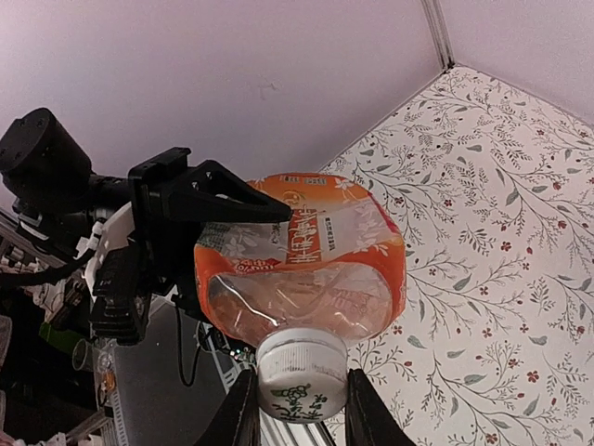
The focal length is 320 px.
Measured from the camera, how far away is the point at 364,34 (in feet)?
1.936

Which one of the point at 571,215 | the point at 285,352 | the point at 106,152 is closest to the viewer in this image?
the point at 285,352

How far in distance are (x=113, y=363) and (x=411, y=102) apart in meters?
1.007

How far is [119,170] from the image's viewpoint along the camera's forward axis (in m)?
0.549

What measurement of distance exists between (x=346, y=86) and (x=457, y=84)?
267mm

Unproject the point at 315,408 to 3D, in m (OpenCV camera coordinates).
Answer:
(0.004, 0.046, 0.069)

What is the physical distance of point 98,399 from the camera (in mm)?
654

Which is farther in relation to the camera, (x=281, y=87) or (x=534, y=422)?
(x=281, y=87)

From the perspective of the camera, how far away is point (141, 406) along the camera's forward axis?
0.575m

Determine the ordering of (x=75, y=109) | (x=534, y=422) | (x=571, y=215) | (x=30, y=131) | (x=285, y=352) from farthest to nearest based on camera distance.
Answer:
1. (x=75, y=109)
2. (x=571, y=215)
3. (x=534, y=422)
4. (x=30, y=131)
5. (x=285, y=352)

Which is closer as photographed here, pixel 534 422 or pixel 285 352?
pixel 285 352

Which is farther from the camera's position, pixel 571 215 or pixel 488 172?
pixel 488 172

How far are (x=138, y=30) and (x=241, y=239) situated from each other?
1.564ft

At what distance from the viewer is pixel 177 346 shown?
61.8cm

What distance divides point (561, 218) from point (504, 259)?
0.123 metres

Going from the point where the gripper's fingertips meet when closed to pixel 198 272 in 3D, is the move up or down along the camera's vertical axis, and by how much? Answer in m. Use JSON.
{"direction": "up", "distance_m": 0.028}

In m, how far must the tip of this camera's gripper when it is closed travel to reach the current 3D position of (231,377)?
0.499

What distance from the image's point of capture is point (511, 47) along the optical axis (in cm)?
48.4

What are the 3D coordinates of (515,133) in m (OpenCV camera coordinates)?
(0.414, -0.168, 0.489)

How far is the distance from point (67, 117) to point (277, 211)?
0.511 m

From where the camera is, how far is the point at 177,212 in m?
0.184

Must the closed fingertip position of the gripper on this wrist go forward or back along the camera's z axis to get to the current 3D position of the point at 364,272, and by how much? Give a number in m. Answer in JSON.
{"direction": "forward", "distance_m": 0.048}

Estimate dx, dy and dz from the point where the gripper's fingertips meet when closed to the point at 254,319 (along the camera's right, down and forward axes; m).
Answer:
(-0.020, -0.011, 0.035)

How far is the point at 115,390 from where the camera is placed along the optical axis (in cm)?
64.0

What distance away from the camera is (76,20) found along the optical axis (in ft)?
1.180

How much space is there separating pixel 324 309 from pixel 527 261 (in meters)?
0.412

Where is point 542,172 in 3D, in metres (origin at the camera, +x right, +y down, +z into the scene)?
(0.420, -0.084, 0.427)
